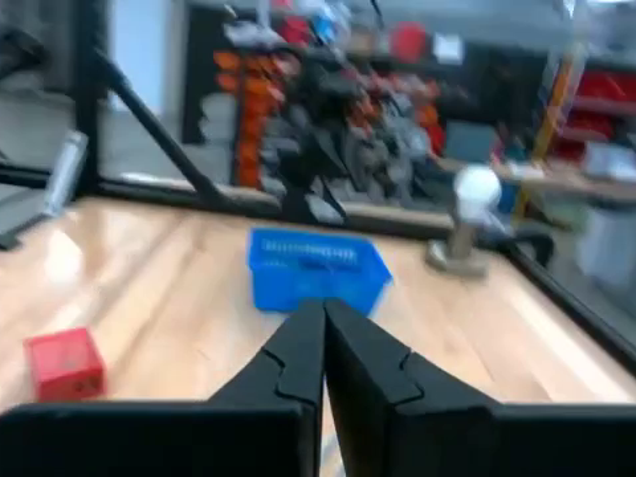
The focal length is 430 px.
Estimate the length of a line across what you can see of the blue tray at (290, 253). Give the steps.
True size ≈ 15.0 cm
Opposite edges: (250, 268), (391, 278)
Size in the image = √((391 - 250)² + (278 - 268)²) = 141 px
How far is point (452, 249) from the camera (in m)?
0.645
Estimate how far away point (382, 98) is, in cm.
214.3
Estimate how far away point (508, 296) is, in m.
0.579
